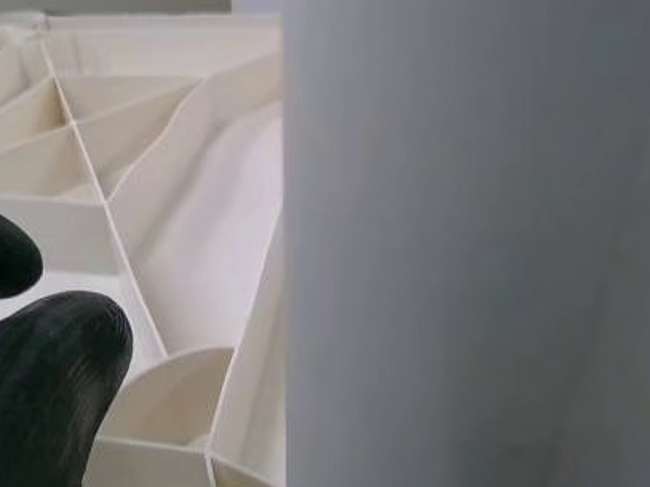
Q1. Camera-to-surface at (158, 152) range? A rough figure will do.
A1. 31 centimeters

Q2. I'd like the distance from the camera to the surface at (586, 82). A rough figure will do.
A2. 4 centimeters

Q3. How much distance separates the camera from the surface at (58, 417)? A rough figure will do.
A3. 7 centimeters

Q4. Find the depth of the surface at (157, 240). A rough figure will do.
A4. 26 centimeters

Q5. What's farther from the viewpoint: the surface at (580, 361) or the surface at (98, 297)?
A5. the surface at (98, 297)

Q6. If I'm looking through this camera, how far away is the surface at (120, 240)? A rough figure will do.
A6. 24 centimeters

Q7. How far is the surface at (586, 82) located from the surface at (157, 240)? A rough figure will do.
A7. 23 centimeters

